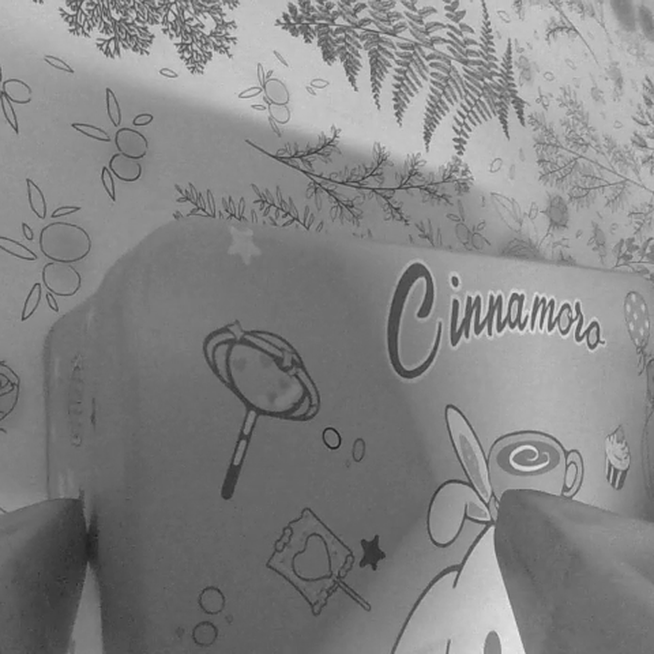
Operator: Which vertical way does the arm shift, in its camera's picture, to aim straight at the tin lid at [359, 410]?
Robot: Up.
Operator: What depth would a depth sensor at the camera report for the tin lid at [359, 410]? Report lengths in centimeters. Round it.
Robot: About 9 centimeters.
